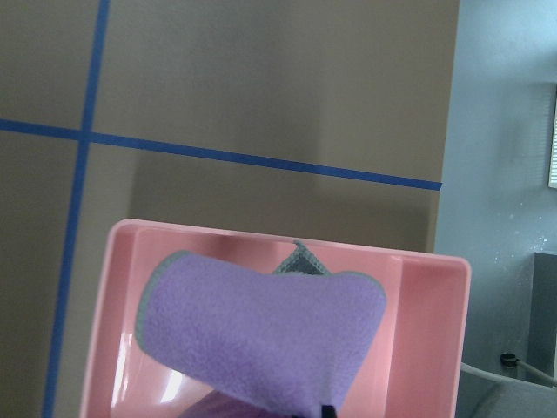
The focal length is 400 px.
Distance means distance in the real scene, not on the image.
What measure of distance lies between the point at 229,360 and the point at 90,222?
271mm

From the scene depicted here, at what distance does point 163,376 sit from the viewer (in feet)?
1.328

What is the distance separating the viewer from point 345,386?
179 mm

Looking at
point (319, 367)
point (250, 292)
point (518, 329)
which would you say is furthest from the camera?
point (518, 329)

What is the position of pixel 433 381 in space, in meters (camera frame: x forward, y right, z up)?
(0.405, 0.155, -0.175)

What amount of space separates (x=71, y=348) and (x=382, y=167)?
378 millimetres

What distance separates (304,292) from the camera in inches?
8.00

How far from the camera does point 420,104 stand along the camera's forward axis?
482 millimetres

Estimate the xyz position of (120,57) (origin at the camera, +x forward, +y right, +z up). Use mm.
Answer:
(400, -158, 149)

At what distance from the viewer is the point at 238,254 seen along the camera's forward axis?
1.394 feet

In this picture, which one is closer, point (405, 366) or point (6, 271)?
point (6, 271)

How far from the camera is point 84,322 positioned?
392 millimetres

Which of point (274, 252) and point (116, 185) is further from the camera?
point (274, 252)

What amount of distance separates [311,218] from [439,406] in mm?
226

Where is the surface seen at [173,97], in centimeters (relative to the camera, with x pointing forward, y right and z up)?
(41.2, -10.8, 11.2)

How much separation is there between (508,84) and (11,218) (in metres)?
1.664

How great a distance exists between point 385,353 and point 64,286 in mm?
352

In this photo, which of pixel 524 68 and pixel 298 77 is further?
pixel 524 68

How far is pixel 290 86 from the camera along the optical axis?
0.442 metres

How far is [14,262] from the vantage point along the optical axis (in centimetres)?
37.7

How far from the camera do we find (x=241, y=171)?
1.407ft

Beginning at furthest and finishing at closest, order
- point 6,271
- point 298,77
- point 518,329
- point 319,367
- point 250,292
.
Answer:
point 518,329 > point 298,77 > point 6,271 > point 250,292 > point 319,367

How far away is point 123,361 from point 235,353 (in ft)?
0.875
